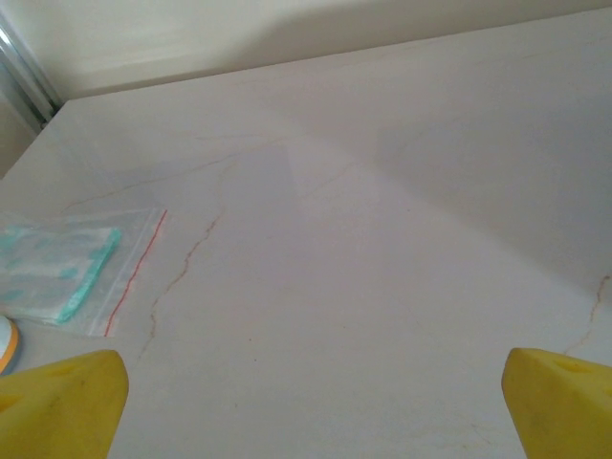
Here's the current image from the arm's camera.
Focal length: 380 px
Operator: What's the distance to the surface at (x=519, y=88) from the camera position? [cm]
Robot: 29.2 cm
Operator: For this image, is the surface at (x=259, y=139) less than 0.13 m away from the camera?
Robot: nope
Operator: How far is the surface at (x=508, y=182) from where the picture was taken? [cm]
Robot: 22.6 cm
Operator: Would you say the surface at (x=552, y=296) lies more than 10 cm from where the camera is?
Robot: yep
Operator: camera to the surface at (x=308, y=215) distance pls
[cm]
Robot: 23.3 cm
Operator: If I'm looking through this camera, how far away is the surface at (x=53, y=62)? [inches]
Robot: 16.7 in
